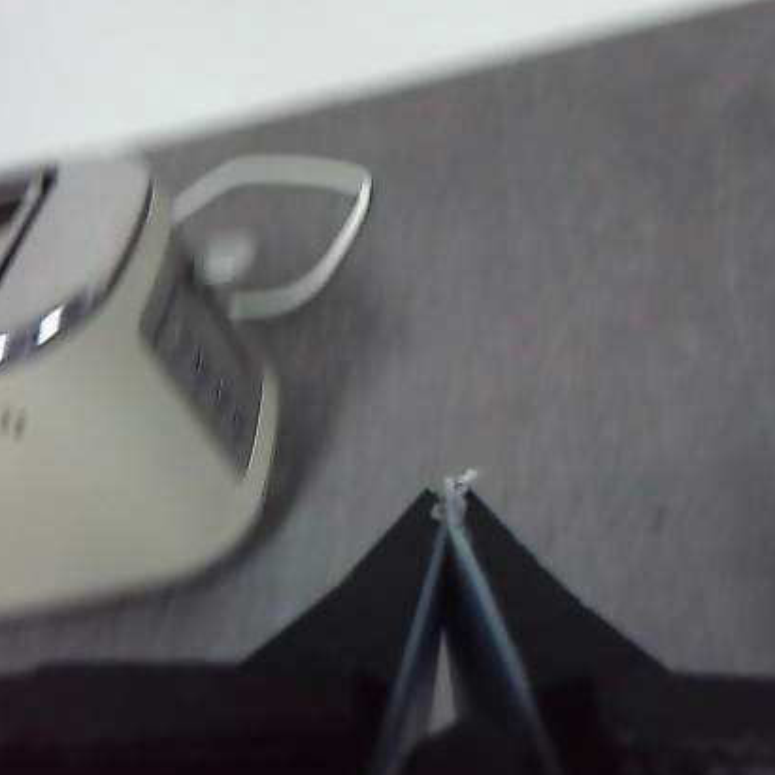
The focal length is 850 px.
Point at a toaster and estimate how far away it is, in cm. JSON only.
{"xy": [63, 400], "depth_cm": 32.7}
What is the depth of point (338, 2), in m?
0.74
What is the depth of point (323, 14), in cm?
75.0
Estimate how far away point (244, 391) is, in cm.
43.6
